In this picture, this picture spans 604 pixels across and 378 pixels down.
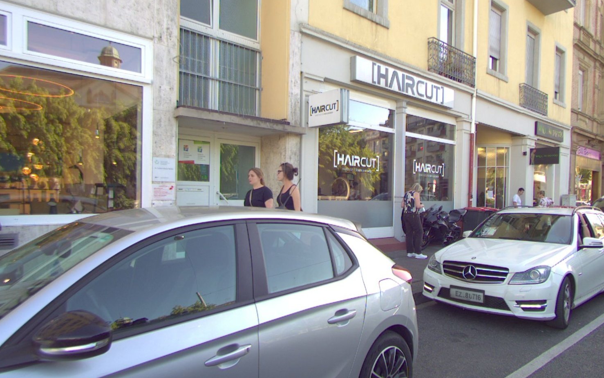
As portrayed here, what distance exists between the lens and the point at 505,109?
13657 millimetres

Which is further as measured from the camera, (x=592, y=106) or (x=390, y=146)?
(x=592, y=106)

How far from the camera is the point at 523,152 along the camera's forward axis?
15.2 meters

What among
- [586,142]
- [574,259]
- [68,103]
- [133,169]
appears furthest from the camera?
[586,142]

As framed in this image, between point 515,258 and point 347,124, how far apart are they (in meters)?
4.92

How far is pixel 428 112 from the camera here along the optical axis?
36.3 ft

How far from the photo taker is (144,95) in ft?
19.9

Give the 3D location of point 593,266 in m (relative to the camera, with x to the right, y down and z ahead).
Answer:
(3.98, 1.01, 5.44)

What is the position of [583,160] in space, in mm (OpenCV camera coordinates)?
(13162, -1261, 18800)

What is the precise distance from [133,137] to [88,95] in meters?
3.49

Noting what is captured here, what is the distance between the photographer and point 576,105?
59.3 ft

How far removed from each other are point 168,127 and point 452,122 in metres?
8.91

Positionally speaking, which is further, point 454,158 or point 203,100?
point 454,158

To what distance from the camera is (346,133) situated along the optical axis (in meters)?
16.2

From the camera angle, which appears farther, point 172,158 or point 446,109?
point 446,109

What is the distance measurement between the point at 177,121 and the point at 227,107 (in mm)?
1706

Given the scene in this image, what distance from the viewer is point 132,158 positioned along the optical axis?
22.7 feet

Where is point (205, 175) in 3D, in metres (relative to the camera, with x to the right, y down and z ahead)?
(-1.79, -0.24, 7.55)

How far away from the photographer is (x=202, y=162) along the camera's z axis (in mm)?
7509

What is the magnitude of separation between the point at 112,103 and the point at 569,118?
18259 millimetres

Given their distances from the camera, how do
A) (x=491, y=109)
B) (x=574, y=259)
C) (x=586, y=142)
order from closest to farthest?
(x=574, y=259) < (x=491, y=109) < (x=586, y=142)

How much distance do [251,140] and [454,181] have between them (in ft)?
22.4

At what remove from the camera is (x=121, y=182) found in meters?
7.45
